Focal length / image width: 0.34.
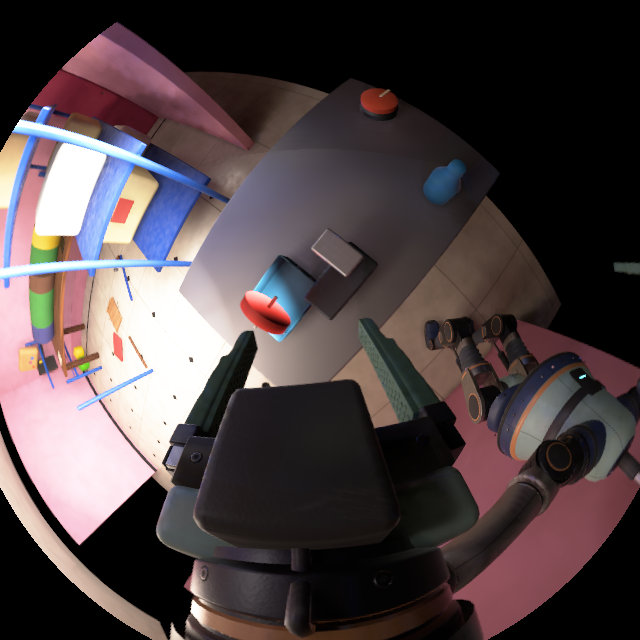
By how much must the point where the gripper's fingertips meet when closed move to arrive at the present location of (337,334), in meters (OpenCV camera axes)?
(0.058, 0.028, 0.418)

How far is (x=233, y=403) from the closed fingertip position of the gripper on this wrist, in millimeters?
125

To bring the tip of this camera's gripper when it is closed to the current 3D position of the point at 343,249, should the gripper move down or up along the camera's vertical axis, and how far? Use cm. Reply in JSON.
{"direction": "up", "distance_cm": 15.5}

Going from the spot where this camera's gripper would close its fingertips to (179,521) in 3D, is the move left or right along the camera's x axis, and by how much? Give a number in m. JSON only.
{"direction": "left", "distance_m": 0.024}

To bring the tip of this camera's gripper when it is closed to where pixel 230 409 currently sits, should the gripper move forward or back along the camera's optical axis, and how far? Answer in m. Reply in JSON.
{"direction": "back", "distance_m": 0.126}

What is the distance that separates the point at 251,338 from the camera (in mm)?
155

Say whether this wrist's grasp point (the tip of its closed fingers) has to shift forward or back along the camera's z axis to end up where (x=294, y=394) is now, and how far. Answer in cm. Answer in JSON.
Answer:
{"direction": "back", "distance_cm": 12.2}

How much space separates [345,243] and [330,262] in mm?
50

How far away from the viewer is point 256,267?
592 millimetres

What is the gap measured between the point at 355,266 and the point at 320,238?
93 mm

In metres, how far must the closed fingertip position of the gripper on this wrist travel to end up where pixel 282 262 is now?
0.44

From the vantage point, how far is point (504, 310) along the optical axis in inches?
44.95

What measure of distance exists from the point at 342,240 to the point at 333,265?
2.19 inches

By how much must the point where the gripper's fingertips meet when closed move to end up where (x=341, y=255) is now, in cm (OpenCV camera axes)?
(5.4, -14.3, 26.2)

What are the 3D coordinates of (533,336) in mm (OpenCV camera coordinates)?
(1297, 100, 865)

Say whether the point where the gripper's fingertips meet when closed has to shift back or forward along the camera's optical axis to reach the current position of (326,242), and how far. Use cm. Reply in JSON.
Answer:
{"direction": "forward", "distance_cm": 26.2}

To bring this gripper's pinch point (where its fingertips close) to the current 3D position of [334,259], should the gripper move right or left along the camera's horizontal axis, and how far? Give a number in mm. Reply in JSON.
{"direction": "right", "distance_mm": 40}

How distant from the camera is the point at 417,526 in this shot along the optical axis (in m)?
0.03

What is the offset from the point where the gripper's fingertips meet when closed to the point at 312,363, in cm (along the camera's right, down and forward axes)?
(-1.1, 11.4, 44.7)

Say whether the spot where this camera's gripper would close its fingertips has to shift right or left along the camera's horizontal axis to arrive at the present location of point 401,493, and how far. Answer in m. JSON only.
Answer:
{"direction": "right", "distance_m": 0.029}
